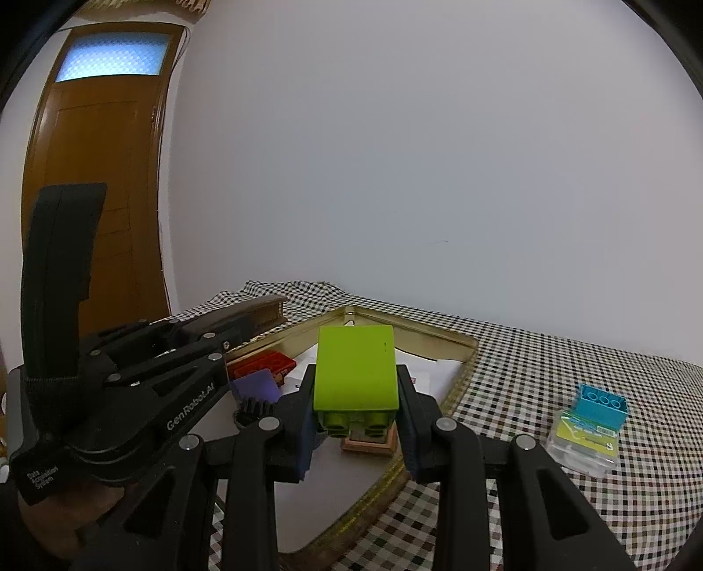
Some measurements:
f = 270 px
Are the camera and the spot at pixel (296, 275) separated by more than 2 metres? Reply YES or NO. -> NO
